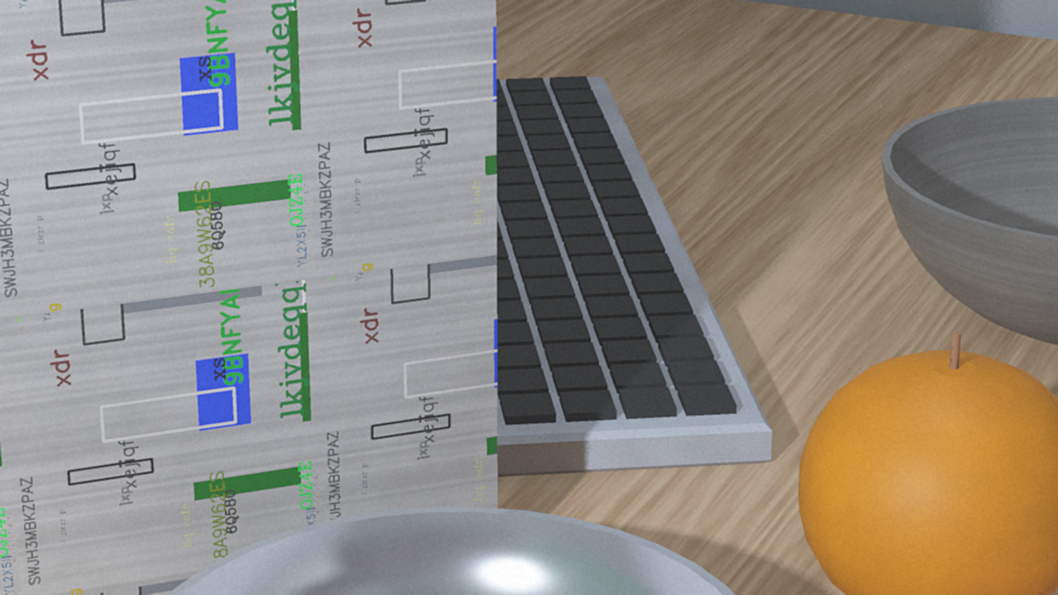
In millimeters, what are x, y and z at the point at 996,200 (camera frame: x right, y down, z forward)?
(175, -36, 956)

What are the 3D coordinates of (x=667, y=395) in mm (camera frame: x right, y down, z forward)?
(44, 31, 809)

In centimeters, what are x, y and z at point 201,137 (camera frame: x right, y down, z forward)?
(-8.4, -4.1, 65.7)

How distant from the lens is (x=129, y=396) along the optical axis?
676 millimetres

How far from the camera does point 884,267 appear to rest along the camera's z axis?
3.130 feet

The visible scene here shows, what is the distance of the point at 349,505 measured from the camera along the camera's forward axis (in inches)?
28.00

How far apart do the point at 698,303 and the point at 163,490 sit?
10.07 inches

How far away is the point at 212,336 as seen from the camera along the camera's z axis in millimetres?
678

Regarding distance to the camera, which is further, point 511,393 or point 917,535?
point 511,393

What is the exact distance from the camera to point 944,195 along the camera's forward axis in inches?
37.16

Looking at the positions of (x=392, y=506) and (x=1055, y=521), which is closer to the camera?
(x=1055, y=521)

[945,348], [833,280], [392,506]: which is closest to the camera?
[392,506]

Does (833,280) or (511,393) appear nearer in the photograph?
(511,393)

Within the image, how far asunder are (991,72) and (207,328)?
591 mm

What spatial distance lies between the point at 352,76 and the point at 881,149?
0.455 m

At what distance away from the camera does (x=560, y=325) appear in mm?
860

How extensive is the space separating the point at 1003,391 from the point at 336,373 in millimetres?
179

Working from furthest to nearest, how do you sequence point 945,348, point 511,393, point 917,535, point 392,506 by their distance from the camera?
point 945,348 → point 511,393 → point 392,506 → point 917,535

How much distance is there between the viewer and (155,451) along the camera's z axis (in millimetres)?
685

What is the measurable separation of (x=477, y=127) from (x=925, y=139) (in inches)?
11.91

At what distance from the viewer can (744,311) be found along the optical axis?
0.915 m

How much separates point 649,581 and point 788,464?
14.9 centimetres

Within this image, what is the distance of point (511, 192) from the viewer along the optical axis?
38.53 inches
